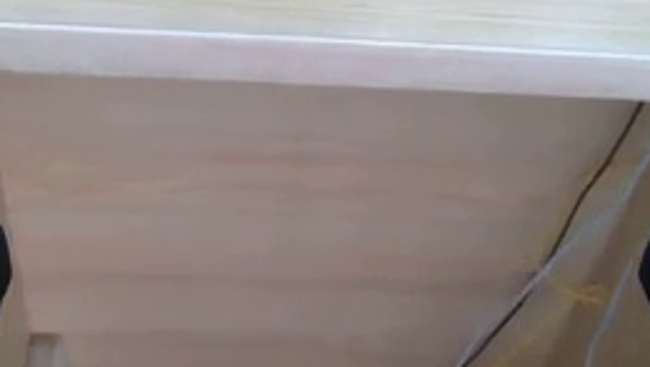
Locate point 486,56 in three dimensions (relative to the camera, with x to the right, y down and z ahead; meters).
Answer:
(0.049, -0.037, 0.264)

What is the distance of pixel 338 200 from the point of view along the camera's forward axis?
1044 millimetres

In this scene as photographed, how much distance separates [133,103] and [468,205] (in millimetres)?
428

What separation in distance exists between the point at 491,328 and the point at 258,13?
3.378 feet

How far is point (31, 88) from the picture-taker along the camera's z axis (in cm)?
90.5

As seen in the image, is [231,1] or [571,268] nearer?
[231,1]

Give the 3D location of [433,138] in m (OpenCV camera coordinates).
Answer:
(0.126, -0.049, 0.997)

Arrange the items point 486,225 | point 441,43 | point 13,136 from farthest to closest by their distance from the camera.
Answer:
point 486,225 > point 13,136 > point 441,43

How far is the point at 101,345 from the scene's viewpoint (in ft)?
3.855

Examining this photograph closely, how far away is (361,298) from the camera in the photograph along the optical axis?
3.824 feet

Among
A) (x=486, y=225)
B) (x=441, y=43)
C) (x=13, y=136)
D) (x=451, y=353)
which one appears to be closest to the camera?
(x=441, y=43)

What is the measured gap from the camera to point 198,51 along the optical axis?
0.255 m

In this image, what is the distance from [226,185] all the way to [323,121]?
144 mm

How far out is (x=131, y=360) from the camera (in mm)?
1203

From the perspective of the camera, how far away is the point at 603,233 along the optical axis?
3.655ft

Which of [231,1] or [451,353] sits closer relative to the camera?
[231,1]

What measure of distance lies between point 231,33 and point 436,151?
769mm

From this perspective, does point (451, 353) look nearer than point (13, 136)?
No

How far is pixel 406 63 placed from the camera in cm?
26.4

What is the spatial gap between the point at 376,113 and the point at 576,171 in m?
0.267

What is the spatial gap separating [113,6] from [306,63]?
0.202ft

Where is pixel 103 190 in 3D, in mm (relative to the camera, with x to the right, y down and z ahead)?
(-259, 10, 999)

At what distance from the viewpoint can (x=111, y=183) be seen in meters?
0.991
